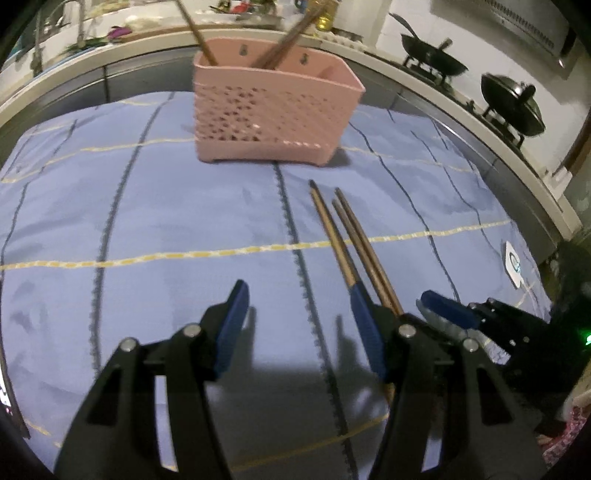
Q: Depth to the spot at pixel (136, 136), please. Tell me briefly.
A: About 21.4 cm from the camera.
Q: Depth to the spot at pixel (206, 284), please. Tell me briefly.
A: About 14.8 cm from the camera.
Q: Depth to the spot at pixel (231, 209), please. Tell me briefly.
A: About 19.1 cm from the camera.
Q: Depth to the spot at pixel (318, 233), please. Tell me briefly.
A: About 20.2 cm from the camera.
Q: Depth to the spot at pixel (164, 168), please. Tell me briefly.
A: About 19.7 cm from the camera.
